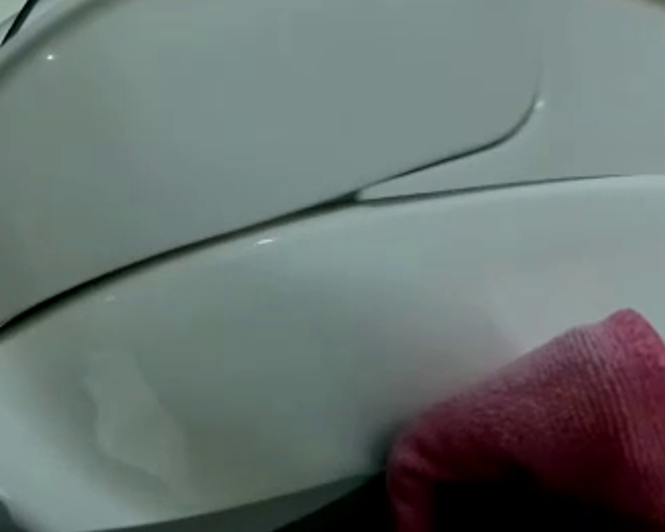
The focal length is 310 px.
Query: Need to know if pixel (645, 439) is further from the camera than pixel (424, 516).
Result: no
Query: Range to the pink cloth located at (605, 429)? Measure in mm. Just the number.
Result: 54
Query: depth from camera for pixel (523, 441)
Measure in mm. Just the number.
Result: 66
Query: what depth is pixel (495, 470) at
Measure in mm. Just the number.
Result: 68
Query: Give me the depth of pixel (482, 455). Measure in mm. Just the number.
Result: 71
